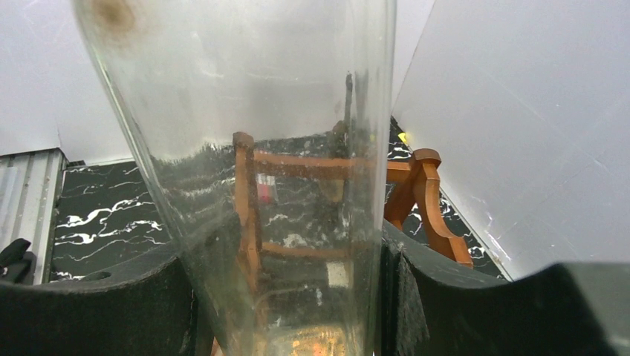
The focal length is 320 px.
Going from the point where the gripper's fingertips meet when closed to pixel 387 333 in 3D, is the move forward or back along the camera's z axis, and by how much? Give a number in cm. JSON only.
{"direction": "back", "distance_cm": 5.0}

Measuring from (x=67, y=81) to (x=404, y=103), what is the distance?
684 mm

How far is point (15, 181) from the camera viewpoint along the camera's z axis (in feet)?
1.82

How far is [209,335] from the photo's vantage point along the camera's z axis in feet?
0.37

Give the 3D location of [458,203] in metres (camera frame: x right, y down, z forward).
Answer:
(0.299, 0.047, 0.674)

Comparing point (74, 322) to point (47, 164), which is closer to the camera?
point (74, 322)

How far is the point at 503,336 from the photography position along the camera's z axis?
0.05 metres

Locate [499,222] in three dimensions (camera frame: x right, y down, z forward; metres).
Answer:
(0.348, 0.077, 0.606)

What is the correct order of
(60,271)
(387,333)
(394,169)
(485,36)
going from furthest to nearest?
(485,36) → (60,271) → (394,169) → (387,333)

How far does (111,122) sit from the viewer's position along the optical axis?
60.0cm

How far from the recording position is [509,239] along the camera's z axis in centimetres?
59.2

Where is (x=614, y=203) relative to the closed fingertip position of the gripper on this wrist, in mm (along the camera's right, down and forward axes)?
(418, 13, 288)

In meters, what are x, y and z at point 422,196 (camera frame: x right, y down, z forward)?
(0.113, 0.017, 0.342)

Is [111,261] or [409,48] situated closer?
[111,261]

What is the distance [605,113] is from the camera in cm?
42.9

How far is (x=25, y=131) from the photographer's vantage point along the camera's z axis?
1.826 ft

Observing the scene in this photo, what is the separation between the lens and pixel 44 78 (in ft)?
1.65

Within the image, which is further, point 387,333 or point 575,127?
point 575,127

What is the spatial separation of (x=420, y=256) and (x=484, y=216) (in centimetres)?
62.6

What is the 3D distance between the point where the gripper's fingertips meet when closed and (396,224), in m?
0.30

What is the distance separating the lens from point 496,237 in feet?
2.02

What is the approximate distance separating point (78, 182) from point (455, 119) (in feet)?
2.41

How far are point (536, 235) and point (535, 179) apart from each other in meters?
0.10

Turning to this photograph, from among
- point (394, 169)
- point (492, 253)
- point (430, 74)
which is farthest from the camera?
point (430, 74)

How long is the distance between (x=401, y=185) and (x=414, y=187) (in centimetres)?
2.3

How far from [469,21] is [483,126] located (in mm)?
195

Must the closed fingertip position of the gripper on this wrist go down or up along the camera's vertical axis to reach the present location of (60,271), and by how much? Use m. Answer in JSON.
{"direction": "down", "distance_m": 0.115}
